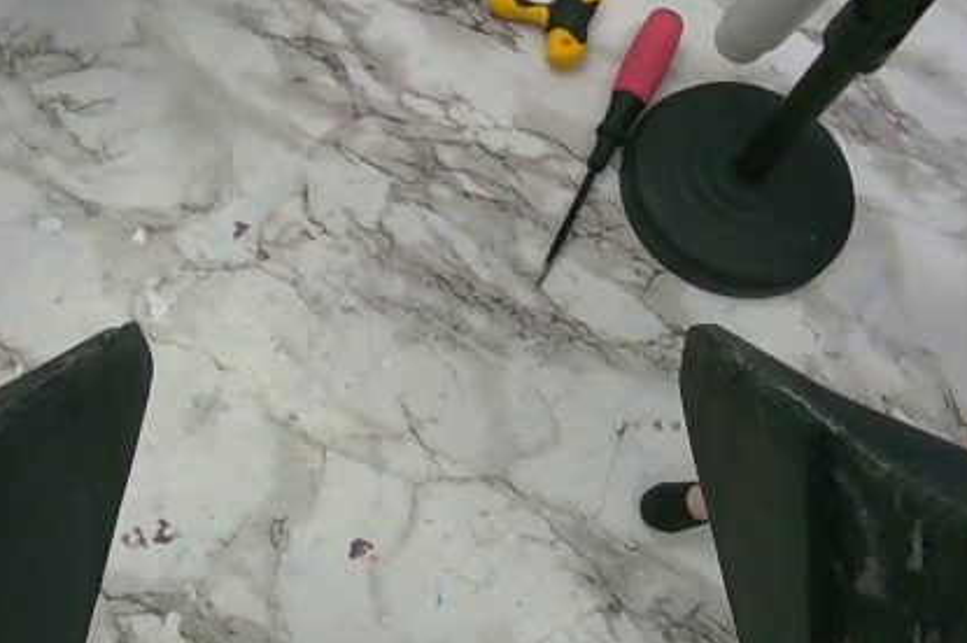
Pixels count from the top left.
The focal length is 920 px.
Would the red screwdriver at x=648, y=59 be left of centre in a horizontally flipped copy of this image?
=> Yes.
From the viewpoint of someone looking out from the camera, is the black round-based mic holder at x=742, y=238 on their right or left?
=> Right.
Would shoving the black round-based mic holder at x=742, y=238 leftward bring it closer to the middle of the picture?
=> Yes.
